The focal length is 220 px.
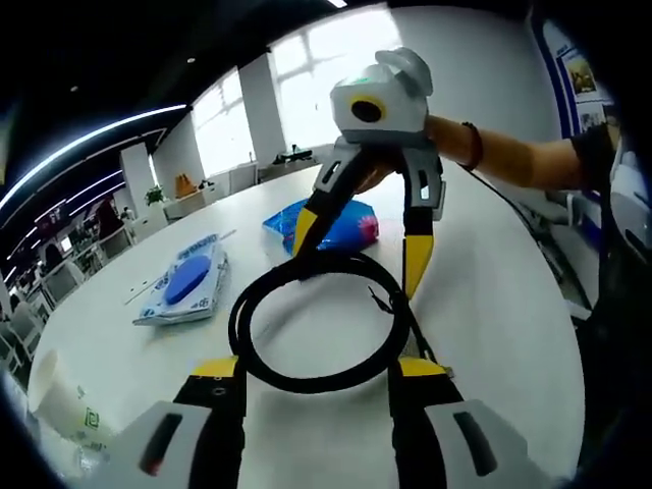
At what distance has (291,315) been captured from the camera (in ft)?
0.627

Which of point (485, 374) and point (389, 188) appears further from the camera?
point (389, 188)

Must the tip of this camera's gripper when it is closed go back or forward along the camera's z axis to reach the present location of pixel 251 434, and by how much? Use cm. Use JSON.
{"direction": "back", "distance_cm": 2.8}

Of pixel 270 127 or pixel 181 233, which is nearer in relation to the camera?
pixel 181 233

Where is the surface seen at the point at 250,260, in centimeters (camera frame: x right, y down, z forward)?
(-10.6, 0.2, 30.7)

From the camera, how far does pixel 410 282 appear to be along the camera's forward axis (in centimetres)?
13.9

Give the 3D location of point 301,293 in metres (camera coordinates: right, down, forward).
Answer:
(-0.022, 0.035, 0.218)

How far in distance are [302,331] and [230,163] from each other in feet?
12.827

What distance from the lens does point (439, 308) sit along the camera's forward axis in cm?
16.2

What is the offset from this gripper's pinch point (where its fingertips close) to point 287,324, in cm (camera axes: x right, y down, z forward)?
(-2.7, 0.6, 5.7)

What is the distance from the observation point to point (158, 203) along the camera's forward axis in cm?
254.1

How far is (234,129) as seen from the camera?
9.555 ft

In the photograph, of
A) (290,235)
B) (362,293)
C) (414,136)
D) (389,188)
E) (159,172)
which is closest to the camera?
(414,136)

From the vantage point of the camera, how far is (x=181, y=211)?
265.3 cm

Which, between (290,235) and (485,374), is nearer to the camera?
(485,374)

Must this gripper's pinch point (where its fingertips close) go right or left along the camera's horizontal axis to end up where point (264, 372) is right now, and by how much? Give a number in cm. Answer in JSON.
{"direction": "left", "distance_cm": 3.3}

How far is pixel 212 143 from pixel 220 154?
34.5 centimetres

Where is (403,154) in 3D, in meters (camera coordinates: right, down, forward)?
(0.069, -0.089, 0.160)

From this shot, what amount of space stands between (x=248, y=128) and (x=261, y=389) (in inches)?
140.72

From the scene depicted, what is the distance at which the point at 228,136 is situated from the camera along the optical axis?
119.39 inches

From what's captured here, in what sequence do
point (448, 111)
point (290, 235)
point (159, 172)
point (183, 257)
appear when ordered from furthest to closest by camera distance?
point (159, 172) > point (448, 111) > point (183, 257) > point (290, 235)

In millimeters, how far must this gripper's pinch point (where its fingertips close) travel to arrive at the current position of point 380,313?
71

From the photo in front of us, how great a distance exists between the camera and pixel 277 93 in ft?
7.425

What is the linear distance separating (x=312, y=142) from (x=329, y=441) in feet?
9.388

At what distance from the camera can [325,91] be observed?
202.6cm

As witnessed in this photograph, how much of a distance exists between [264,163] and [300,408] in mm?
3228

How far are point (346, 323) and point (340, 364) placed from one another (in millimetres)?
40
